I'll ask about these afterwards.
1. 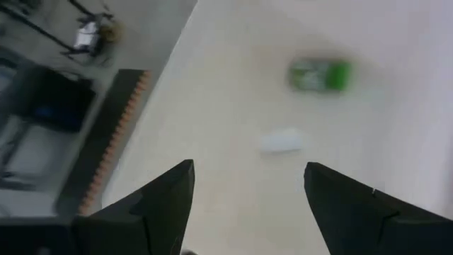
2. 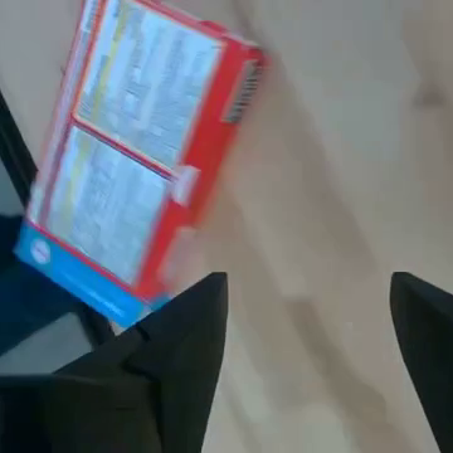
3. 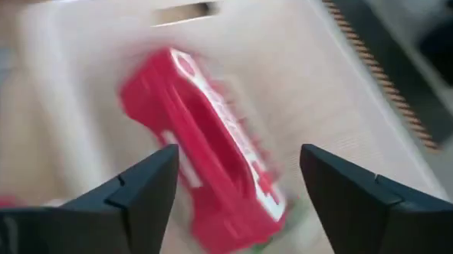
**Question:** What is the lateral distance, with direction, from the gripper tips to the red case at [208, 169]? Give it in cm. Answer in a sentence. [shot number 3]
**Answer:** The off-center distance of the red case at [208, 169] from the gripper centerline is 2.5 cm left.

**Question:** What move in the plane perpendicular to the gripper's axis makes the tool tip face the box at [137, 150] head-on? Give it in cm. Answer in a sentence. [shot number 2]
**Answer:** In the plane normal to the approach direction, the tool must move to align with the box at [137, 150] by 6.9 cm left and 2.6 cm up.

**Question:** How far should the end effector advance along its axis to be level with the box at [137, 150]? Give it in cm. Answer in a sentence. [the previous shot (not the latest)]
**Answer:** Along where the gripper points, the separation between its tips and the box at [137, 150] is 7.3 cm.

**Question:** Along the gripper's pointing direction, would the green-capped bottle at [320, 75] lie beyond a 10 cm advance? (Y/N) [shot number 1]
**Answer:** Y

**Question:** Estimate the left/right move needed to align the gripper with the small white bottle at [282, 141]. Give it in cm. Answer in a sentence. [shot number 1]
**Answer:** With respect to the gripper tips, the lateral displacement of the small white bottle at [282, 141] is 9.1 cm right.

